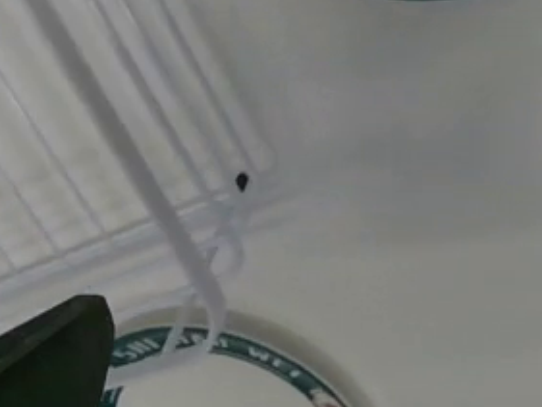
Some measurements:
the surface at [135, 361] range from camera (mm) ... 402
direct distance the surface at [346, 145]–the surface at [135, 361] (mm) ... 169
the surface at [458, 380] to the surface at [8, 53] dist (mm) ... 254
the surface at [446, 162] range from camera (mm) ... 307
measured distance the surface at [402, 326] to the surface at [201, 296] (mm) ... 99
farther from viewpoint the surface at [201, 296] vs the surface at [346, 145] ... surface at [201, 296]
